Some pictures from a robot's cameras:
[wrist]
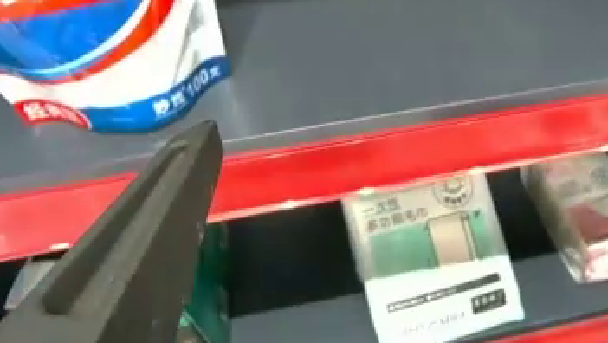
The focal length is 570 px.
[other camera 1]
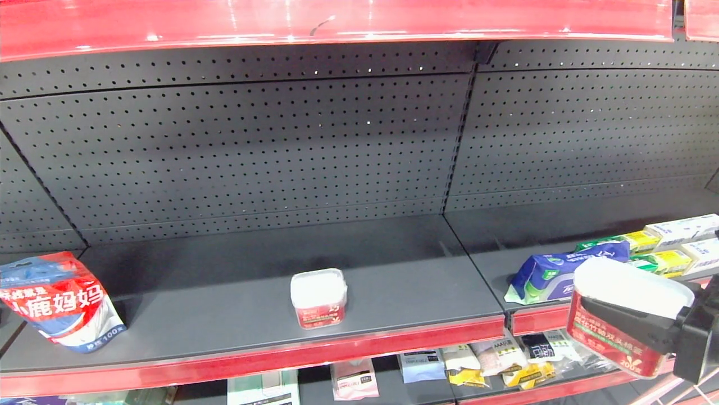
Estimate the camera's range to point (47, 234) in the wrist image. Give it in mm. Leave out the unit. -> 377
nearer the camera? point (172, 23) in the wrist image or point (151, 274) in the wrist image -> point (151, 274) in the wrist image
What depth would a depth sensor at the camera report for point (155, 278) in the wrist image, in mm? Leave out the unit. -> 99
